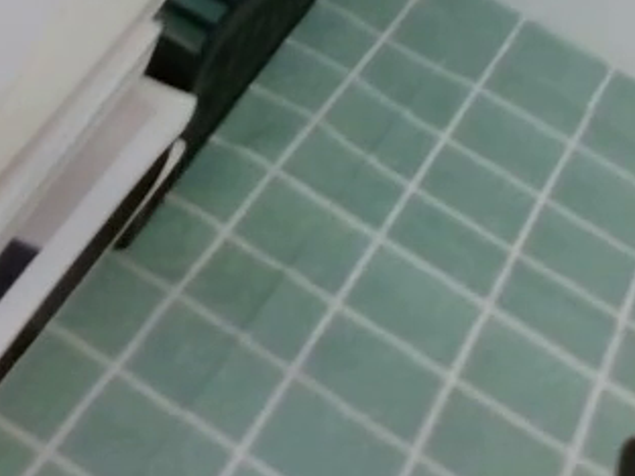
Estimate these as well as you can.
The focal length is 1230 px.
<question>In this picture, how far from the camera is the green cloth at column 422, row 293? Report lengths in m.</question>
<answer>About 0.446 m.</answer>
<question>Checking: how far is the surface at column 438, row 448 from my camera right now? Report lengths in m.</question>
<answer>Around 0.406 m.</answer>
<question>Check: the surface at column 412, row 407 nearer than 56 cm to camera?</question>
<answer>Yep</answer>
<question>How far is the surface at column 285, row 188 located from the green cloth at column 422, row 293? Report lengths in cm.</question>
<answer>That's roughly 6.2 cm.</answer>
